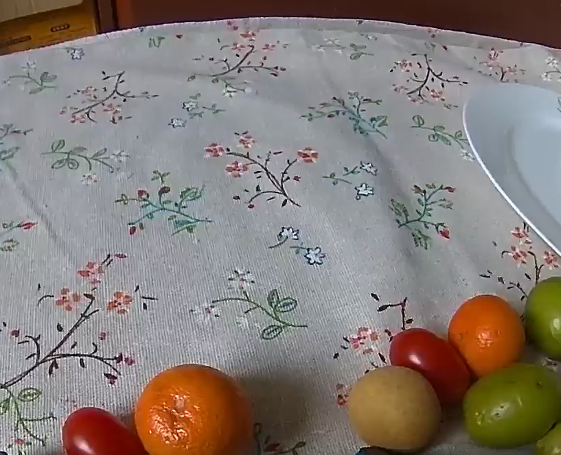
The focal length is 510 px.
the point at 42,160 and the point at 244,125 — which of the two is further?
the point at 244,125

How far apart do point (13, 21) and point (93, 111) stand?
23.7 cm

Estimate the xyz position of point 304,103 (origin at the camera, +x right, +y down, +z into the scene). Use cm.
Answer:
(1.5, -7.1, 29.1)

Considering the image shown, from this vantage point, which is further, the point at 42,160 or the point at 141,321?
the point at 42,160

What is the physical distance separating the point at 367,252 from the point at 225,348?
0.075m

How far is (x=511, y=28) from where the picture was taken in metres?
0.390

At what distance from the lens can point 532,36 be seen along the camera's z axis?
0.398 metres

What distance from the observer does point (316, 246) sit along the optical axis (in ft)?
0.702

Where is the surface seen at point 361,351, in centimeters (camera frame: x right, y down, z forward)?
(3.0, 4.4, 18.0)

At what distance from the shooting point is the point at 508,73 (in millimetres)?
378

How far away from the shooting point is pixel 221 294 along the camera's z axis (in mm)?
191

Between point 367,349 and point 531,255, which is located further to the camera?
point 531,255

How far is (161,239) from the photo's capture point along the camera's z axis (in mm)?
208

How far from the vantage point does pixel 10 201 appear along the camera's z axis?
8.51 inches

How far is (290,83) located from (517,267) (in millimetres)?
169

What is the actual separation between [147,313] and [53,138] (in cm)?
13.0

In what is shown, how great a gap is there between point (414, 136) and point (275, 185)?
9.8 centimetres

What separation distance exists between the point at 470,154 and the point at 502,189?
0.168 ft

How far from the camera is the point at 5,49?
0.431m

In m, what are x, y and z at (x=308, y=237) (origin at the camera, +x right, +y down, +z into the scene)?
(0.012, 0.004, 0.217)

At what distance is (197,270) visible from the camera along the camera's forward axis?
0.651 ft

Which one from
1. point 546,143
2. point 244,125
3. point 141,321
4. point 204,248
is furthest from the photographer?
point 546,143

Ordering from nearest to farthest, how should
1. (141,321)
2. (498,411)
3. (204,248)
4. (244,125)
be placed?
(498,411), (141,321), (204,248), (244,125)
